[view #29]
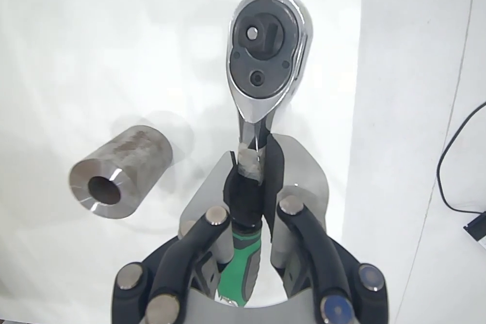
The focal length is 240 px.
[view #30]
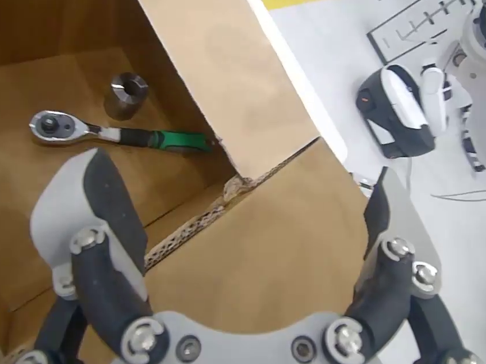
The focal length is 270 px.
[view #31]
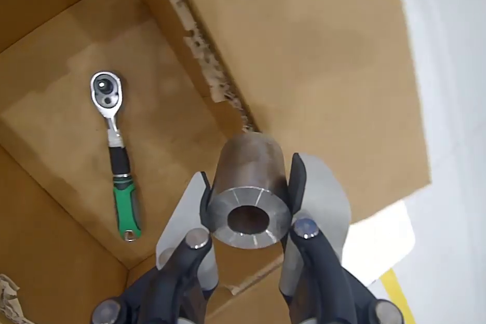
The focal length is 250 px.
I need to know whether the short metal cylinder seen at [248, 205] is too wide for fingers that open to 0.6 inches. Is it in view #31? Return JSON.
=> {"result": true}
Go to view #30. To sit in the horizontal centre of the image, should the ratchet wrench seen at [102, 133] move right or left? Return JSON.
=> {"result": "right"}
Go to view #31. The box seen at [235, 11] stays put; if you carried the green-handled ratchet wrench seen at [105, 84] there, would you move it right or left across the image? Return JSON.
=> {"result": "right"}
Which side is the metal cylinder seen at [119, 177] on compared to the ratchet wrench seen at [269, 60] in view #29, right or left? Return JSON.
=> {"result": "left"}
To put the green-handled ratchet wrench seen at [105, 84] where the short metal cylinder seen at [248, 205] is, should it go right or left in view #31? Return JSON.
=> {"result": "right"}
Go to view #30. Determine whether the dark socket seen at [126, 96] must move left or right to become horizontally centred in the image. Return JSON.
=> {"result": "right"}
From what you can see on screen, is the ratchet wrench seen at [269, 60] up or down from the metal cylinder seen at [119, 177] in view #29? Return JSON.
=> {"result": "up"}
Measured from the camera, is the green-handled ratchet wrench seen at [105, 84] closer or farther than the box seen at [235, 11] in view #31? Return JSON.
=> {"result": "farther"}
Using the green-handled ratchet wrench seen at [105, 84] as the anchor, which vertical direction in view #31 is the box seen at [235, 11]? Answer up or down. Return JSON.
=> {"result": "up"}
